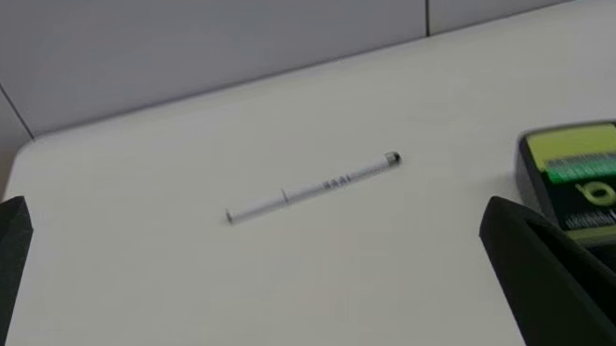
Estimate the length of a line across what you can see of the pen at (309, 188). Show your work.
Physical size ≈ 14.1 cm
Edges: (226, 218), (401, 157)
Size in pixels = sqrt((401 - 226)^2 + (218 - 157)^2) = 185 px
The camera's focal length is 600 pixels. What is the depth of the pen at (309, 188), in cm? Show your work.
Distance from the camera = focal length * physical size / size in pixels = 600 * 14.1 / 185 = 45.7 cm
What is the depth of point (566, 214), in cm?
34.2
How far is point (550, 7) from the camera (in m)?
0.526
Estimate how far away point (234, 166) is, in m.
0.501
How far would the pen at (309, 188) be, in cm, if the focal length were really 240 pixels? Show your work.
Distance from the camera = focal length * physical size / size in pixels = 240 * 14.1 / 185 = 18.3 cm
